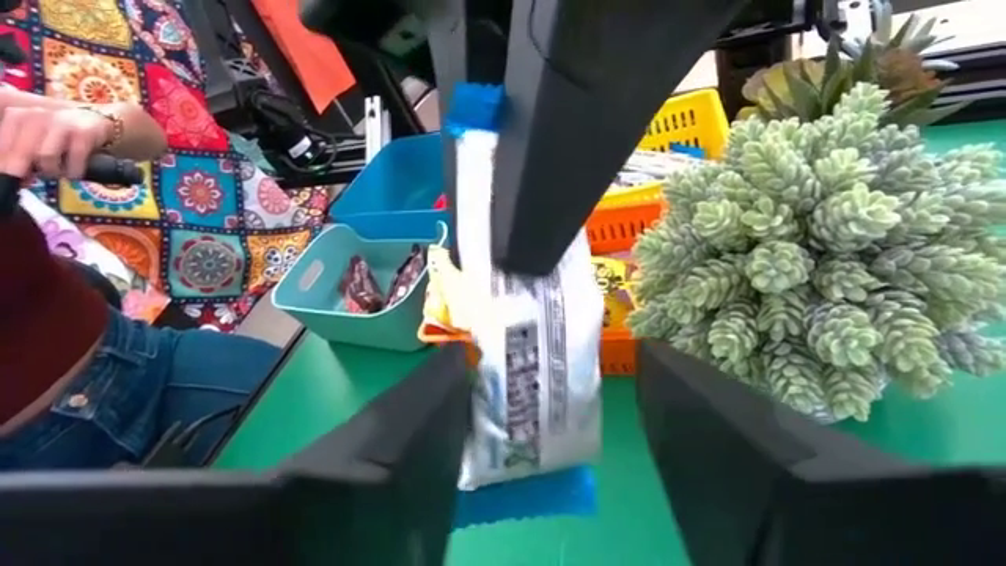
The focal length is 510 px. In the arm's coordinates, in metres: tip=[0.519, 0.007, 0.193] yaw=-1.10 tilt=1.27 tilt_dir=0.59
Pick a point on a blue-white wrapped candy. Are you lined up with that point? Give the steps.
Blue-white wrapped candy: at (527, 392)
Where the gripper would land, going straight down: (549, 366)
Offset right in the picture ≈ -0.004 m
Offset up in the picture ≈ -0.009 m
Picture right, in the arm's axes = (cos(yaw), sin(yaw)) = (cos(-1.10), sin(-1.10)) = (0.454, -0.891)
Picture up, in the arm's axes = (-sin(yaw), cos(yaw)) = (0.891, 0.454)
Move = offset right · picture right + offset up · picture up = -0.004 · (0.454, -0.891) + (-0.009) · (0.891, 0.454) = (-0.010, -0.001) m
New position = tip + move = (0.519, 0.007) + (-0.010, -0.001) = (0.509, 0.006) m
Length of the move = √((-0.010)² + (-0.001)²) = 0.010 m
Lined up (within 0.02 m)? 0.010 < 0.02, so yes
